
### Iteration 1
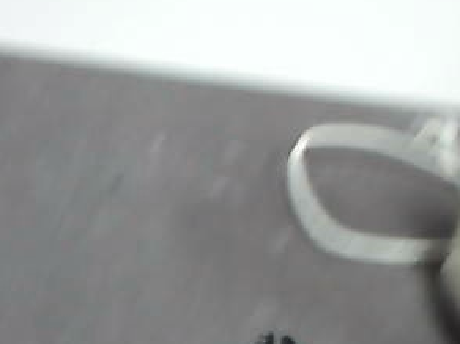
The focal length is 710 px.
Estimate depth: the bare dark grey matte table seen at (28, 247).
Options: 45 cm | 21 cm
45 cm
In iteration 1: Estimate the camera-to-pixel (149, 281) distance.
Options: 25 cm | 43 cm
43 cm

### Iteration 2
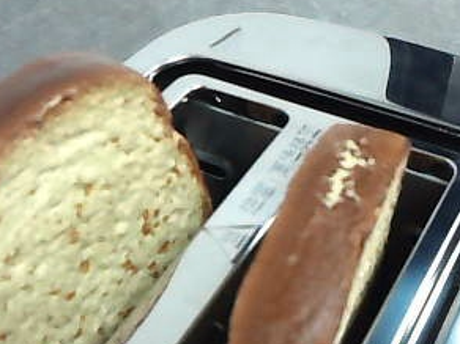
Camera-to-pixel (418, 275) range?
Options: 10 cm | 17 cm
17 cm

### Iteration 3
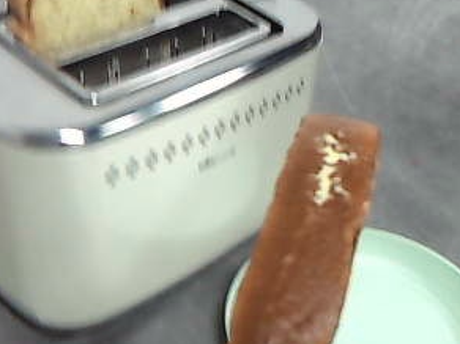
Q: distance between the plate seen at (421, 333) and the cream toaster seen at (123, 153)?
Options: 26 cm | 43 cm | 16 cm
26 cm
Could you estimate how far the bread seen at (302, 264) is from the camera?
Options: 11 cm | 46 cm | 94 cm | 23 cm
11 cm
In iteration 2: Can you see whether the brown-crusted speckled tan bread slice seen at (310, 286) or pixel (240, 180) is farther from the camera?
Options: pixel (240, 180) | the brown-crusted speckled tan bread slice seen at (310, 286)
pixel (240, 180)

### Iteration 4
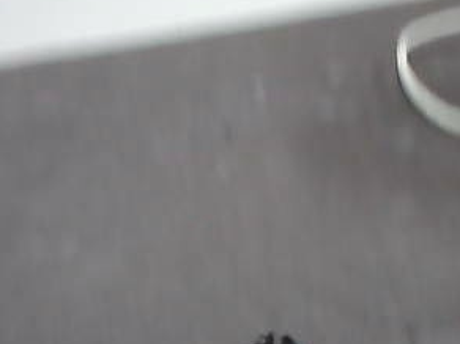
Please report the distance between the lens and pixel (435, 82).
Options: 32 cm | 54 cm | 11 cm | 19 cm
54 cm

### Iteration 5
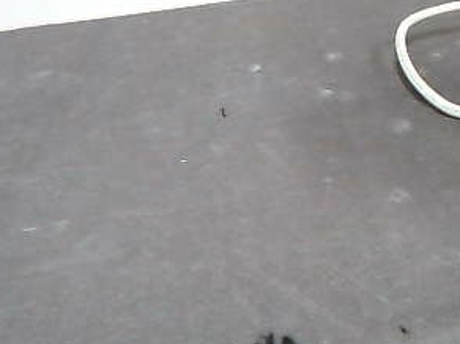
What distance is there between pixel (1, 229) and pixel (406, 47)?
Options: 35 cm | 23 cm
35 cm
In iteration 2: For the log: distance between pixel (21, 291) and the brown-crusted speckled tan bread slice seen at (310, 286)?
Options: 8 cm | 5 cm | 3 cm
8 cm
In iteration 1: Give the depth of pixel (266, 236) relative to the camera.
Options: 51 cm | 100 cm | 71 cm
51 cm

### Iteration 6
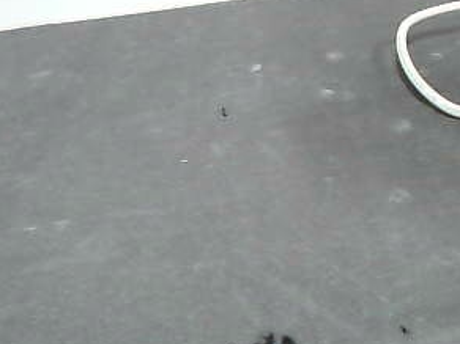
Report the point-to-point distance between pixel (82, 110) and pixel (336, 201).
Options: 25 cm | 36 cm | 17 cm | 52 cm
25 cm
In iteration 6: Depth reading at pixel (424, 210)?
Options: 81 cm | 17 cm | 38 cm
38 cm
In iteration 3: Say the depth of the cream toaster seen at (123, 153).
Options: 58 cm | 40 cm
40 cm
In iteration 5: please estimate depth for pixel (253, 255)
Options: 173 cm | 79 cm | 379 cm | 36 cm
36 cm
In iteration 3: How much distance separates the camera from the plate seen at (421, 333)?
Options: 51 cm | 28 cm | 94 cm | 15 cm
51 cm
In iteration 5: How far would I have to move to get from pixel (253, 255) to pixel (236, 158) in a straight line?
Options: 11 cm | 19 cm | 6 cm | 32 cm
11 cm
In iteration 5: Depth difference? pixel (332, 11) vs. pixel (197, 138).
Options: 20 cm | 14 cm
20 cm
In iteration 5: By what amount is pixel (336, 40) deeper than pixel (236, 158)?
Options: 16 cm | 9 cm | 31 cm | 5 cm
16 cm
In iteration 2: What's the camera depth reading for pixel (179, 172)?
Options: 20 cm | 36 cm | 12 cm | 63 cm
20 cm
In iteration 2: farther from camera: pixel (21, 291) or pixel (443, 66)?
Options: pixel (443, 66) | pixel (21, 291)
pixel (443, 66)
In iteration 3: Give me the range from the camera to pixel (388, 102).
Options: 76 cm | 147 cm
76 cm
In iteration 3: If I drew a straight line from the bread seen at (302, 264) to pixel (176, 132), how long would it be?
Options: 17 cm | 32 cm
32 cm
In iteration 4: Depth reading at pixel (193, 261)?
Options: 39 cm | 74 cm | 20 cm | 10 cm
39 cm
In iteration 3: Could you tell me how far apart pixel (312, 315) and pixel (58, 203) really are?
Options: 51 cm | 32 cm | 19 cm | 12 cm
32 cm
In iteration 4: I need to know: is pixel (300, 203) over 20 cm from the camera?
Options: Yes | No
Yes
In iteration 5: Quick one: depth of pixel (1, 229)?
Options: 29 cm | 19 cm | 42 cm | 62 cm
42 cm
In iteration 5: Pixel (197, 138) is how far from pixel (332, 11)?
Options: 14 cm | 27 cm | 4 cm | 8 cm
27 cm
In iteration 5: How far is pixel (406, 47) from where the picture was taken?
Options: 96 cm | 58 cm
58 cm
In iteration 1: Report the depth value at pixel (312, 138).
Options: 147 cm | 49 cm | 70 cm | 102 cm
70 cm
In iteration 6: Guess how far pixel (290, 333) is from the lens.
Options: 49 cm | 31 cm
31 cm
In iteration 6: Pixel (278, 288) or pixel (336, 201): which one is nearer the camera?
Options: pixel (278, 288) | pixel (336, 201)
pixel (278, 288)
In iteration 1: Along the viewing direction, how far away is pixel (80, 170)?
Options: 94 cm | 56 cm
56 cm
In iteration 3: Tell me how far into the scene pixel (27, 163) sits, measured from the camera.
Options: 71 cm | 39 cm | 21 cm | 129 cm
39 cm
